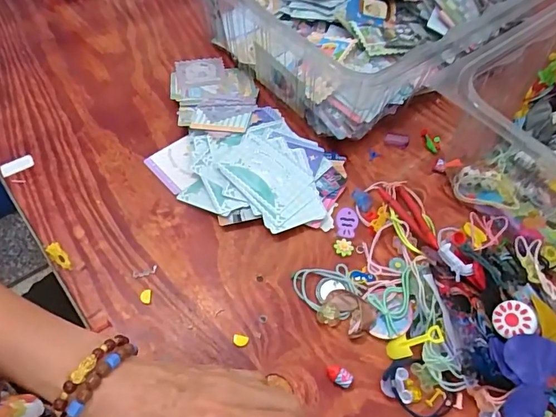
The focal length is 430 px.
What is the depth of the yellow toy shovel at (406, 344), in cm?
36.4
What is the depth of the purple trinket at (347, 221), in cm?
44.1
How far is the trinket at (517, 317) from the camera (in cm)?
35.8
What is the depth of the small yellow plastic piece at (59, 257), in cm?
40.5
